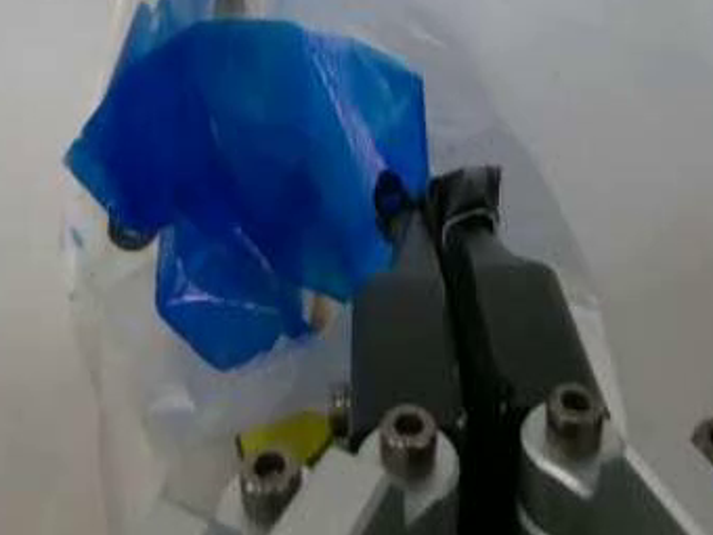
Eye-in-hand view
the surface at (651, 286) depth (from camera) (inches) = 14.6
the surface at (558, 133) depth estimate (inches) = 14.3
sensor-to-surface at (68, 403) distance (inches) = 19.9
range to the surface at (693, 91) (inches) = 13.4
